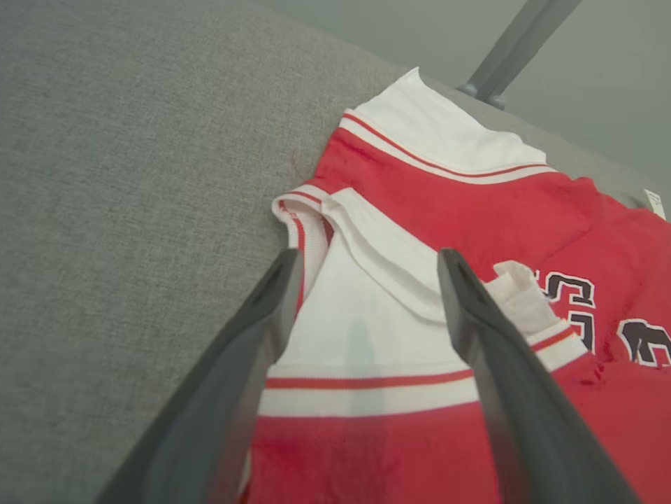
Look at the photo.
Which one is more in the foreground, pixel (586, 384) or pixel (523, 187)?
pixel (586, 384)
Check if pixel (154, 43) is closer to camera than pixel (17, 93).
No
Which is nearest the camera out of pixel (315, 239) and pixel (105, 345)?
pixel (105, 345)
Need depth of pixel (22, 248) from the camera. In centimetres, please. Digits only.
13.0
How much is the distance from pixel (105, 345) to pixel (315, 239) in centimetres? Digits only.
9.0
